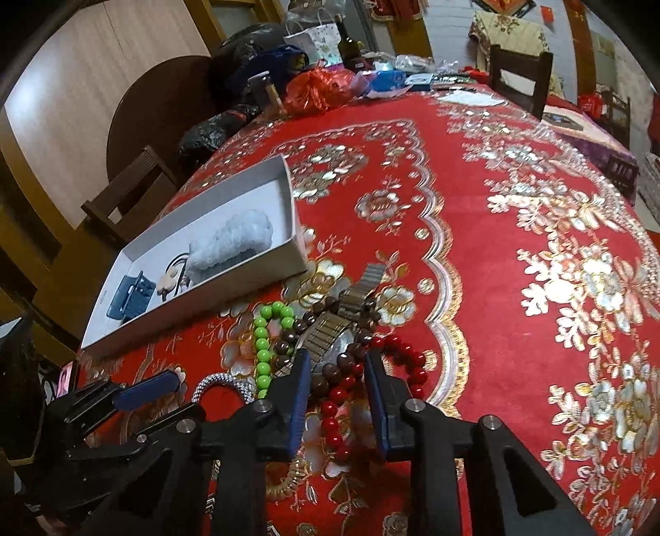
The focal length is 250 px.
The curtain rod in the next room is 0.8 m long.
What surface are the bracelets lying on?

They are lying on a long table covered with a red cloth.

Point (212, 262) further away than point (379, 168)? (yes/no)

no

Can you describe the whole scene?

A robot gripper with dark jaws reaches toward a pile of beaded bracelets and a metal band on a table with a red patterned cloth. A white box holding a fluffy pale item, a blue clip and a dark looped item sits to the left. Bags, a bottle and other clutter are at the far end, with dark wooden chairs around the room.

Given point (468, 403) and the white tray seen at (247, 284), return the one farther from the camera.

the white tray seen at (247, 284)

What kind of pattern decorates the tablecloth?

Ornate flowers and leaves

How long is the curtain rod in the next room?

The curtain rod in the next room is 0.8 m long.

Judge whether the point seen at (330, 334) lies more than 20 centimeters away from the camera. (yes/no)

no

